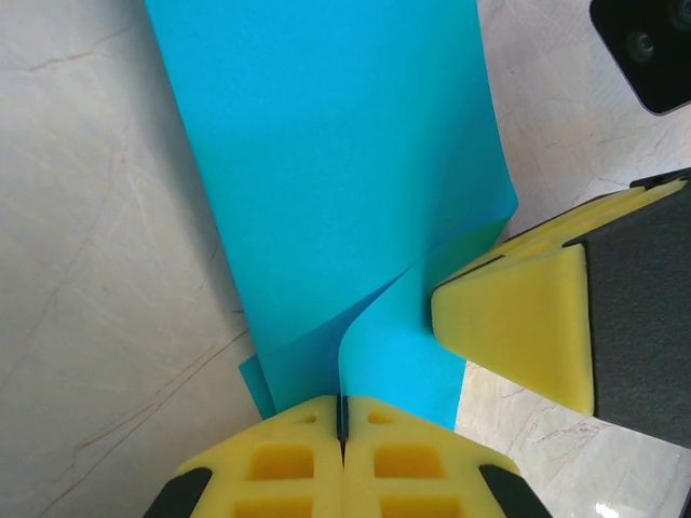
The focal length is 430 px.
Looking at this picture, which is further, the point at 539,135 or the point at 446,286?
the point at 539,135

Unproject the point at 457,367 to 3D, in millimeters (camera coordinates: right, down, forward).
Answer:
(35, 31, 124)

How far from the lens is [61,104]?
6.3cm

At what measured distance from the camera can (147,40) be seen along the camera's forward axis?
7.0 cm

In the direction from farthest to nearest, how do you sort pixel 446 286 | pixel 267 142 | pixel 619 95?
1. pixel 619 95
2. pixel 446 286
3. pixel 267 142

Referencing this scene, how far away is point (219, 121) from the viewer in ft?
0.255

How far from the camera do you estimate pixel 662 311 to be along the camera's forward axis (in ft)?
0.262

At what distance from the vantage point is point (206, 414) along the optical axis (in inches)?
3.05

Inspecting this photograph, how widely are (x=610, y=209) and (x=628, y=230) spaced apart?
20mm

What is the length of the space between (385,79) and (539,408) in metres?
0.130

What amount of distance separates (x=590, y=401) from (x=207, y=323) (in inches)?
3.00

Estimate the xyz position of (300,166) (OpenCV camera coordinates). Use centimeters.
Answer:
(-0.8, -2.0, 8.9)

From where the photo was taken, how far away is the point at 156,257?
2.82 inches

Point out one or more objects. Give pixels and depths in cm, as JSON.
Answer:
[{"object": "sheet", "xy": [336, 162], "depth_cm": 9.5}]

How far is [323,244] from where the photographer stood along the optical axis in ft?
0.306

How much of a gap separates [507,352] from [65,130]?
94 mm

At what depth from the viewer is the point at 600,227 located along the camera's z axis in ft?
0.276

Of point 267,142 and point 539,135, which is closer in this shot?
point 267,142
